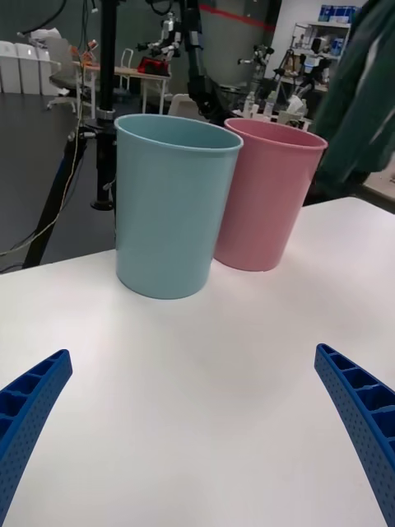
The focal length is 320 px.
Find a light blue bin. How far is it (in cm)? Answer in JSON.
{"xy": [172, 191], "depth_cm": 37.8}
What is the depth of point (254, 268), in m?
0.57
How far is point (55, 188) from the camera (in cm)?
79.8
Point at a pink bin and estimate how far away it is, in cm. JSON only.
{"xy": [271, 176], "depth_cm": 46.9}
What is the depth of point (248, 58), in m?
7.36
